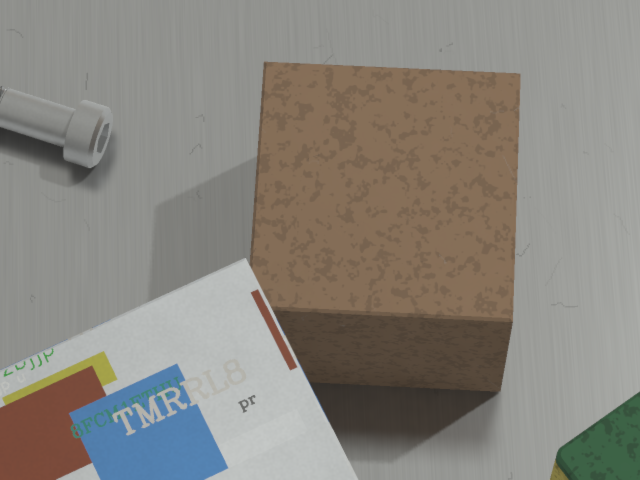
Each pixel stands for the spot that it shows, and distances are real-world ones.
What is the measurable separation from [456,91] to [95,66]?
0.13 m

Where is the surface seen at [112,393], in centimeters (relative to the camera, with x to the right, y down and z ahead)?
(-4.5, 3.3, 55.8)

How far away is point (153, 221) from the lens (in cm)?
75.2

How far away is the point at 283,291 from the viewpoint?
67.8 centimetres

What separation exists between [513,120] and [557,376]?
0.08 meters

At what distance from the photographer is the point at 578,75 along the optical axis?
76.7 cm

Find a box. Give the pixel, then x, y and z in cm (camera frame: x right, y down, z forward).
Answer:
(389, 221), at (1.8, -0.5, 68.4)

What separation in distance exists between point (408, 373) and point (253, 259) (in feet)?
0.22

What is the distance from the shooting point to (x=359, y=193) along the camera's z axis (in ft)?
2.25

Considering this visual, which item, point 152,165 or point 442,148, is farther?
point 152,165

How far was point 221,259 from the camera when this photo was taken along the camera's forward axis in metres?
0.75

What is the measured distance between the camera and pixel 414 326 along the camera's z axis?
26.87 inches

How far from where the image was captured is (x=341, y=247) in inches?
26.84

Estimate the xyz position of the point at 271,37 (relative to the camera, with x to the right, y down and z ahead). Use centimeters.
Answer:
(-1.5, -6.1, 77.3)

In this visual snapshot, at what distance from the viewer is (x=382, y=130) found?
27.31 inches

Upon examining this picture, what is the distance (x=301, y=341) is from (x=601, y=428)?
0.08 metres

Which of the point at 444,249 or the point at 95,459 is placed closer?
the point at 95,459

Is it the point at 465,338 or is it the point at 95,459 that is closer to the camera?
the point at 95,459
